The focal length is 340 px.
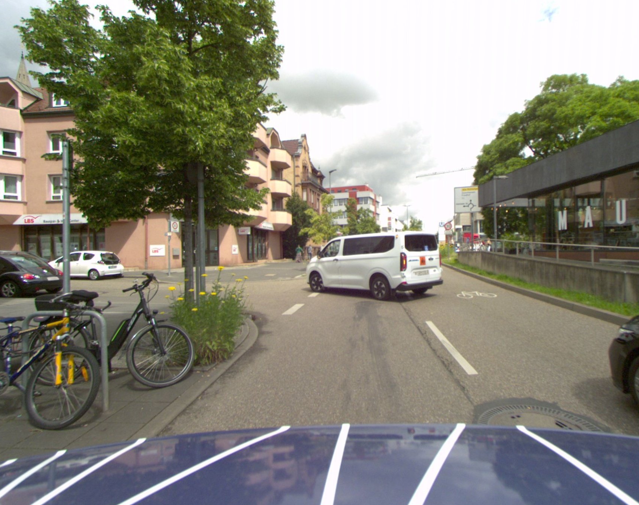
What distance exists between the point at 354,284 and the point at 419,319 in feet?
10.0

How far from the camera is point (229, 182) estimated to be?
5.94 meters

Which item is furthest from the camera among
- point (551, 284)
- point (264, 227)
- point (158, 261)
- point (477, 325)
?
point (264, 227)

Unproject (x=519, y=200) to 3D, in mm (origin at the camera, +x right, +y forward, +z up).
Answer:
(10803, 17489, 2803)

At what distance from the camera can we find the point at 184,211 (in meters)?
5.79

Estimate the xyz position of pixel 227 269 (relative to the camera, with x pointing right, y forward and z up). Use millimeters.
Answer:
(-5813, 22686, -1114)

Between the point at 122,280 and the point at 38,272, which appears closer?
the point at 38,272

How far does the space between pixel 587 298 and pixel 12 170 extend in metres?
30.2

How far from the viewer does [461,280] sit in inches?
575

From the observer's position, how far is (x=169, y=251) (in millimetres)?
21803

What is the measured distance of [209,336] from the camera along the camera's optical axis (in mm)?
4347

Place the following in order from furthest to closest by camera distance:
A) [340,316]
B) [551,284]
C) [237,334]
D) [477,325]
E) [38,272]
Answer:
[38,272] > [551,284] > [340,316] > [477,325] > [237,334]

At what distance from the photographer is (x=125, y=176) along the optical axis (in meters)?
4.82

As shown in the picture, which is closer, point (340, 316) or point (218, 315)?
point (218, 315)

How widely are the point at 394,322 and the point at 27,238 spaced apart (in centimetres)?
2669

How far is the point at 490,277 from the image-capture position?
13.7 metres

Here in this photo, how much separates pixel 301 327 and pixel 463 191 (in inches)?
750

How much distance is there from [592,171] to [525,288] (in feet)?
19.6

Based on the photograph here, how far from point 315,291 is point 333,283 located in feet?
3.71

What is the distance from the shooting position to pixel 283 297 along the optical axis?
12132 mm

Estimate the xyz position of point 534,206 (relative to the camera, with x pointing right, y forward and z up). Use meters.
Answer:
(24.54, 36.69, 5.19)

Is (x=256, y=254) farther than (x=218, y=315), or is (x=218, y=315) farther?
(x=256, y=254)

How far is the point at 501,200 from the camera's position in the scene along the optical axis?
60.4ft
